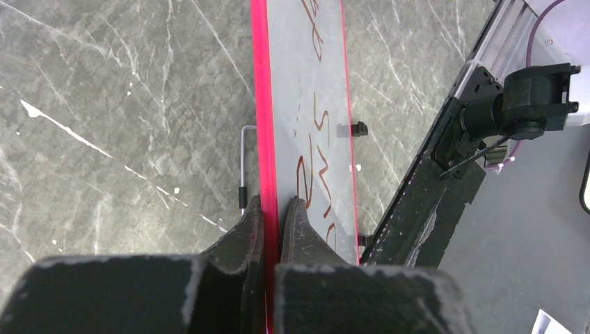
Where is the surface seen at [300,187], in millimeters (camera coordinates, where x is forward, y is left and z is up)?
(158, -4, -10)

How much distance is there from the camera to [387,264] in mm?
433

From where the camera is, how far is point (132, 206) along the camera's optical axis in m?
0.329

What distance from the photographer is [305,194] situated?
0.166 m

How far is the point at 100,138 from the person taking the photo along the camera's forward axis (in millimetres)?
322

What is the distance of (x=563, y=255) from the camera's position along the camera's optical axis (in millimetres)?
570

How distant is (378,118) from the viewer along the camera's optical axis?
446 mm

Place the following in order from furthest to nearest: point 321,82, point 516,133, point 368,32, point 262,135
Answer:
point 368,32 > point 516,133 > point 321,82 > point 262,135

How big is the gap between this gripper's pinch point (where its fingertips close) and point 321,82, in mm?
120

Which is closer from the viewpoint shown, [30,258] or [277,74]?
[277,74]

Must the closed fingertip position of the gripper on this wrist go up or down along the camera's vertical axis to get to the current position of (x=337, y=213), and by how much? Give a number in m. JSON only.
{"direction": "down", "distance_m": 0.021}

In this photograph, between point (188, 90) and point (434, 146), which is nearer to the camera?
point (188, 90)

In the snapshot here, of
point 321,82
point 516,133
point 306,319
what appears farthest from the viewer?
point 516,133

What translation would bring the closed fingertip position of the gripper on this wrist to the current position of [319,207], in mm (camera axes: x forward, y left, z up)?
(49, -22, -8)

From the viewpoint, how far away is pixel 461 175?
48.4cm

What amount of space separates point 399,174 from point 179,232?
1.039 feet

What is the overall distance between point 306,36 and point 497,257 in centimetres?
52.1

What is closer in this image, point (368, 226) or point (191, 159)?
point (191, 159)

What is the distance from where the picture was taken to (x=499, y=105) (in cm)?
43.2

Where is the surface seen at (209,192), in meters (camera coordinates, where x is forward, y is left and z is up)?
(0.357, 0.100, -0.028)

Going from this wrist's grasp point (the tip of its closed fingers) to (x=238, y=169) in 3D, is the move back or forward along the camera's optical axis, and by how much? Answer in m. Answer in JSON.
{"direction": "forward", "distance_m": 0.221}

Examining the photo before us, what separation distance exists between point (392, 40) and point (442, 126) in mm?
157

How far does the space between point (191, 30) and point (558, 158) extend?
69.5 centimetres

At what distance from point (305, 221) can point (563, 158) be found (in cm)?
71.7

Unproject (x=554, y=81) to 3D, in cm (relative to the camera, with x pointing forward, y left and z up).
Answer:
(36.3, -31.7, 10.7)

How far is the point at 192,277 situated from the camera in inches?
1.47

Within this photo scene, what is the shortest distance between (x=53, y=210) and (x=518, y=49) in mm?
762
